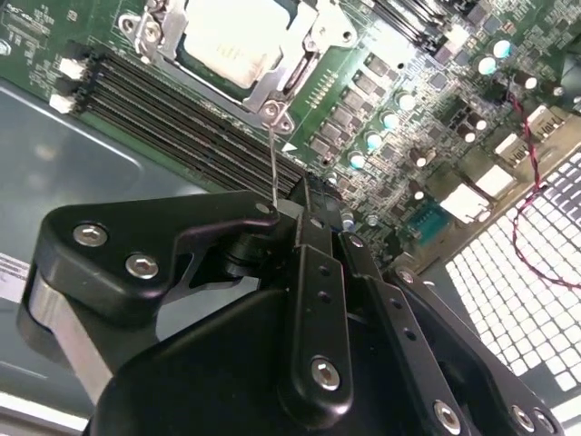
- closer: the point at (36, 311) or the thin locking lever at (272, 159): point at (36, 311)
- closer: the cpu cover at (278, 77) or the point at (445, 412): point at (445, 412)
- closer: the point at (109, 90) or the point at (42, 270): point at (42, 270)
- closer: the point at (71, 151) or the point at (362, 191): point at (71, 151)
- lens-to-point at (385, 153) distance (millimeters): 211
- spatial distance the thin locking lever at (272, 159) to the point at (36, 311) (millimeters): 155
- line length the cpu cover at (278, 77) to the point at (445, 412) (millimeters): 164
